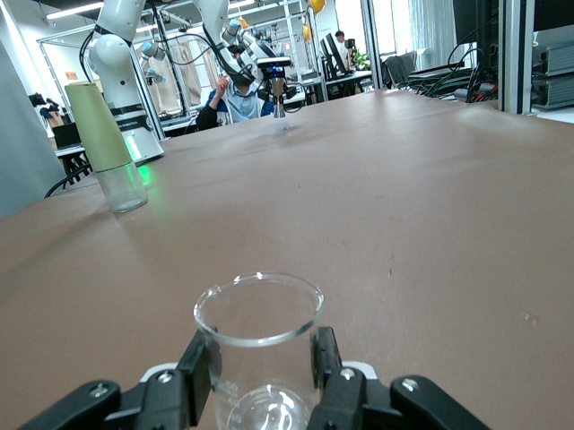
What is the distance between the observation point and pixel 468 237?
0.316 metres

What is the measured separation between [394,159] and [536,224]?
0.306 metres

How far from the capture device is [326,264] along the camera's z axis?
327mm

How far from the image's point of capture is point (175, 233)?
0.494 metres

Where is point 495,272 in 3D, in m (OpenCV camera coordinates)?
(0.157, 0.043, 0.263)

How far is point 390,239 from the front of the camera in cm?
34.4

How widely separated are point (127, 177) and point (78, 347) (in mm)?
422

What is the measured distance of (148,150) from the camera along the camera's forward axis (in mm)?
1172

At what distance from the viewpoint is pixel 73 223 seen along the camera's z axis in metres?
0.671

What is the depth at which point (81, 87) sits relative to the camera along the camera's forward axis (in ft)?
1.916

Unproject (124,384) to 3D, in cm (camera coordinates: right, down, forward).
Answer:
(-11.5, 11.7, 24.0)

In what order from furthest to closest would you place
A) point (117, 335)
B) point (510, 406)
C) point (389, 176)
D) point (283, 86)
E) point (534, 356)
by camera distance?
point (283, 86), point (389, 176), point (117, 335), point (534, 356), point (510, 406)

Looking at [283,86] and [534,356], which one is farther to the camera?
[283,86]

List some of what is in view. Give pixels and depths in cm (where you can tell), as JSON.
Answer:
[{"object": "glass cup", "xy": [258, 339]}, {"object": "bottle", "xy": [107, 143], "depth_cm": 61.7}]

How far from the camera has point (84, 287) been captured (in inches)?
15.63

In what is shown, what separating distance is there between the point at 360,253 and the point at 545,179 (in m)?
0.242

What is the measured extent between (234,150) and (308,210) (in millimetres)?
631

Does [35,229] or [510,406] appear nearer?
[510,406]
